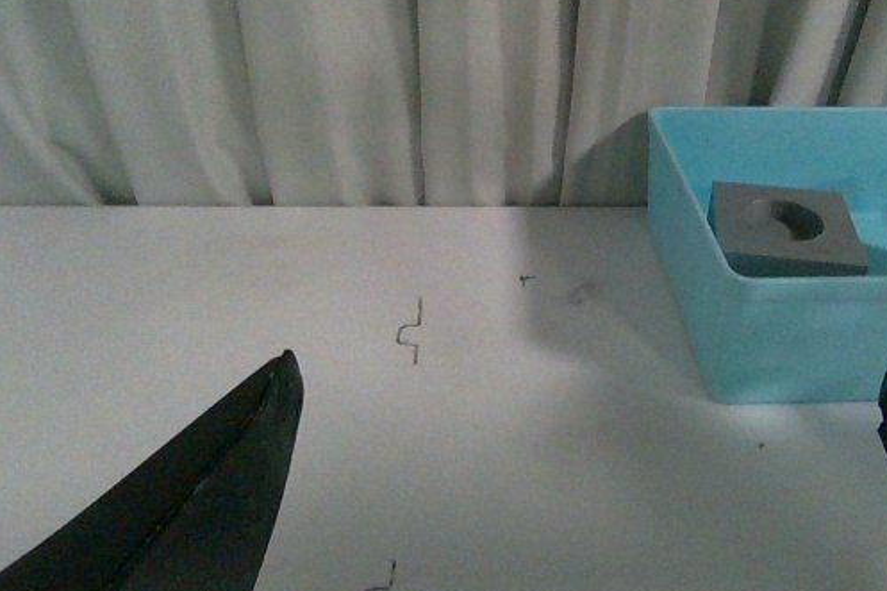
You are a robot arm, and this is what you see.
Query: The large turquoise plastic bin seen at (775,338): how far in front of the fingers, along the direction the hand points? Round it. Use a full sentence.
Result: Along the tool axis, the large turquoise plastic bin sits beyond the tool tip by 24cm.
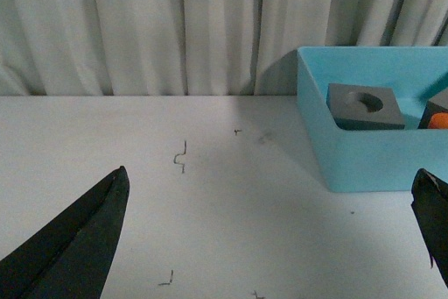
Query: The large turquoise plastic bin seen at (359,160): how far in front of the fingers, along the direction the hand points? Round it. Use a full sentence.
Result: Along the tool axis, the large turquoise plastic bin sits beyond the tool tip by 24cm.
